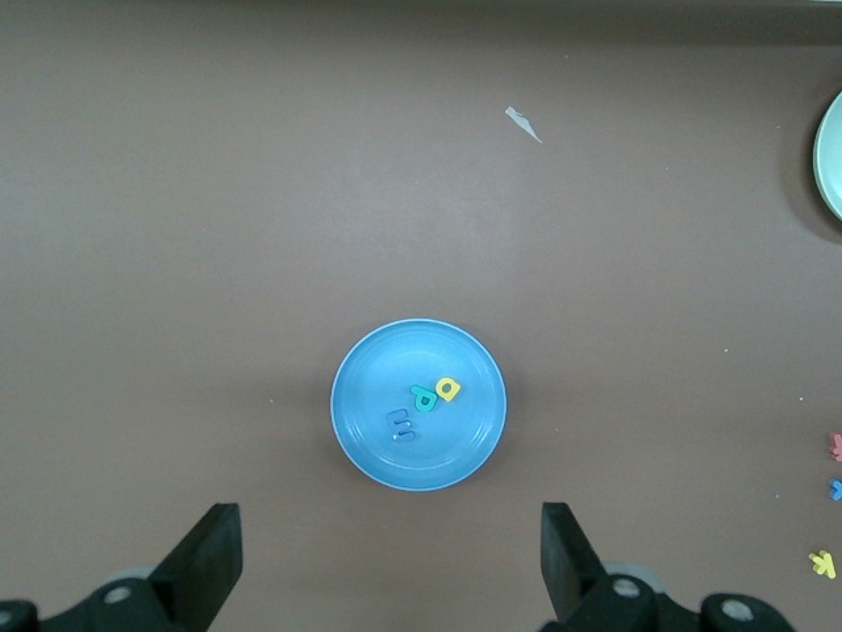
<question>Check whether the width of the blue plate located at <413, 441> is under 96 mm.
[1] Yes
[2] No</question>
<answer>[2] No</answer>
<question>Along the viewing direction, how far away is the blue plate located at <413, 441>?
[1] 398 mm
[2] 590 mm</question>
<answer>[2] 590 mm</answer>
